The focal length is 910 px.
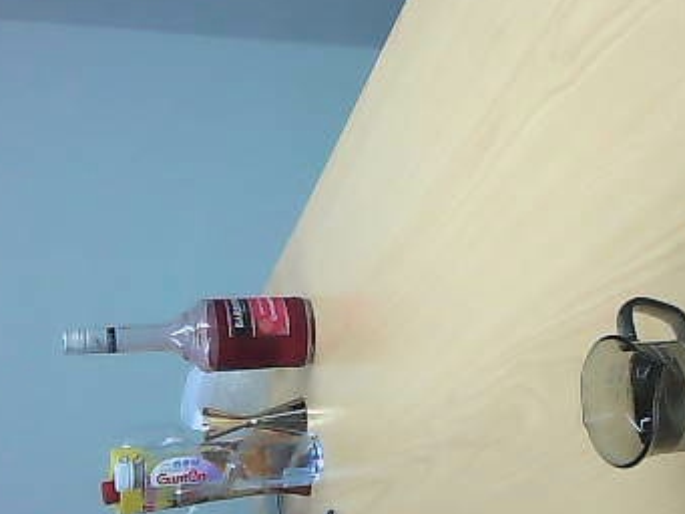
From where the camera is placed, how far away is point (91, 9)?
264.5 cm

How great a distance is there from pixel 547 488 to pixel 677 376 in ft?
0.738

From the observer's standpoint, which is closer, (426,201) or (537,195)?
(537,195)

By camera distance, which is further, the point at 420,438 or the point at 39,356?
the point at 39,356

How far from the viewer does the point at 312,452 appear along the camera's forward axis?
1.160m

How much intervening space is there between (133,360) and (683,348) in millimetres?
2092

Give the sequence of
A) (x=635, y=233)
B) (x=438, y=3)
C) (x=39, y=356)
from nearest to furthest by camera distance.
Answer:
(x=635, y=233)
(x=438, y=3)
(x=39, y=356)

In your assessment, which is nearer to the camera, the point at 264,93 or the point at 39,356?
the point at 39,356

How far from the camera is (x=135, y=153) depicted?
2.599 metres

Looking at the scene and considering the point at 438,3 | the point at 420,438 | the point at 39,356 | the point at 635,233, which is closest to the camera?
the point at 635,233

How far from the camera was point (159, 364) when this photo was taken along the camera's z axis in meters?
2.371

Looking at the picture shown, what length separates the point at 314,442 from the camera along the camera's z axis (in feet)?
3.796

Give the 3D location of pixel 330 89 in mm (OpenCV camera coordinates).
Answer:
(-34, -513, 2866)

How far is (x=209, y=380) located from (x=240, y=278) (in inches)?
45.38

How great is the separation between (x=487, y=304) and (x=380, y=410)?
0.277m

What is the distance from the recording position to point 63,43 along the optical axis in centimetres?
267.3

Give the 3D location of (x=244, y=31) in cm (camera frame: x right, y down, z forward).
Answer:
(-28.6, -66.6, 280.6)

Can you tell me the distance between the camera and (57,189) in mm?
2494

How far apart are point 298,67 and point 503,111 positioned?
229.1cm

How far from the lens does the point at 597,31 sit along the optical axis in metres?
0.516

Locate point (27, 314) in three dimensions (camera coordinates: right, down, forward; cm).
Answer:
(-77.1, 14.4, 233.6)

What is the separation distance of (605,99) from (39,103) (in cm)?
230.2

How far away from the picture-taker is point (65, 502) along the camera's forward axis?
217.3 cm
